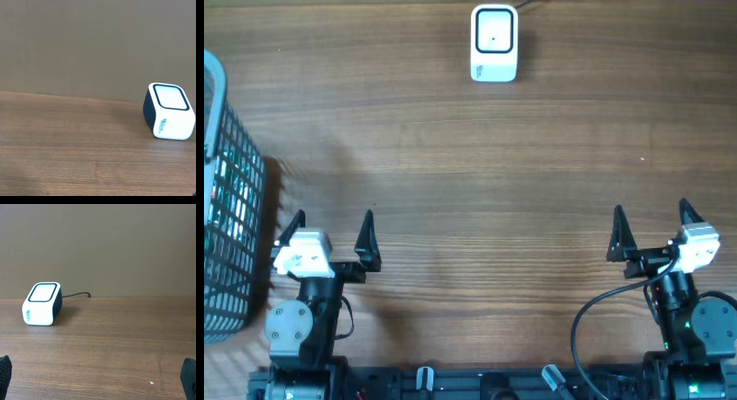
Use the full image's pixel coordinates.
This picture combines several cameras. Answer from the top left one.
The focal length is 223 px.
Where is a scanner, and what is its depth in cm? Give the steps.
Location: (170, 111)
Endpoints: (143, 111), (193, 111)
Span in pixels = 193 − 143 = 50 px
True span ≈ 10.9 cm
Depth = focal length × true span ÷ span in pixels = 223 × 10.9 ÷ 50 = 48.6 cm
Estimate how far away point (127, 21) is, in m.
0.538
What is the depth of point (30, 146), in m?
0.414
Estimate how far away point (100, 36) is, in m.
0.556
